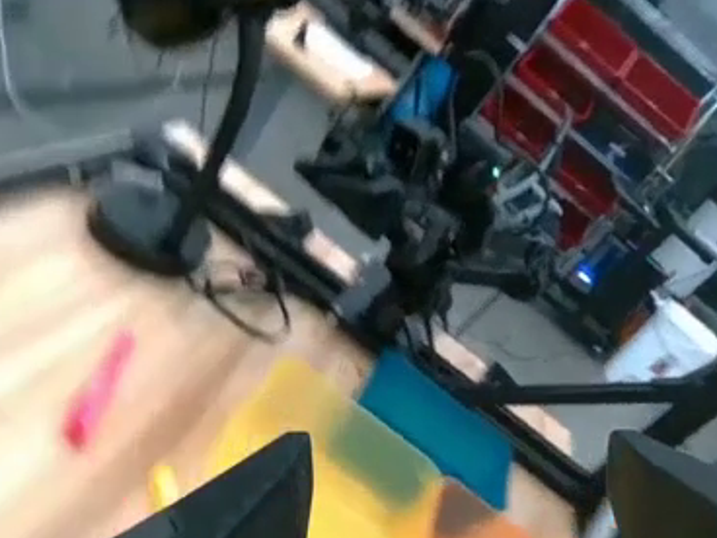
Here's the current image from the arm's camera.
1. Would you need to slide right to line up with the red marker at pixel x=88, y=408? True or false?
False
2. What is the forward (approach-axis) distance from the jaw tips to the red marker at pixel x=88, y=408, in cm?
33.5 centimeters.
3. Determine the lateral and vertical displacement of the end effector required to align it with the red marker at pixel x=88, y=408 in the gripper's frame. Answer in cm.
25.3 centimeters to the left, then 14.5 centimeters down.
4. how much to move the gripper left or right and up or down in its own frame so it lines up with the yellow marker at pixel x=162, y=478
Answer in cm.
19.7 centimeters to the left, then 19.5 centimeters down.
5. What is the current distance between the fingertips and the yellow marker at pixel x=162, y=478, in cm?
About 42.2 centimeters.
